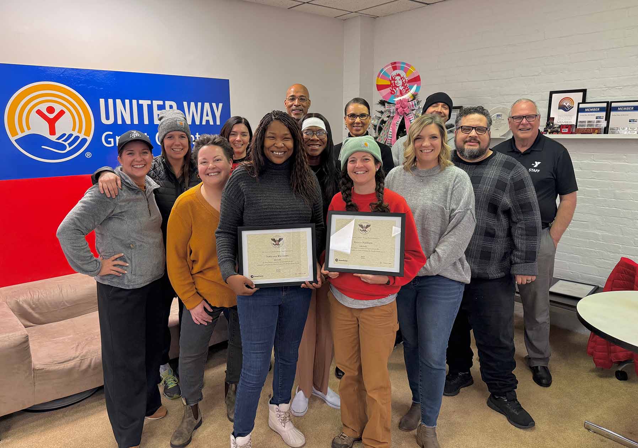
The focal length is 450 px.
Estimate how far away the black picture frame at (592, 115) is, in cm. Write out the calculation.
Edges: (576, 117), (608, 117)
Real span ≈ 26.1 cm
Apparent span = 608 − 576 = 32 px
Distance from the camera = focal length × real span ÷ apparent span = 450 × 26.1 ÷ 32 = 367.0 cm
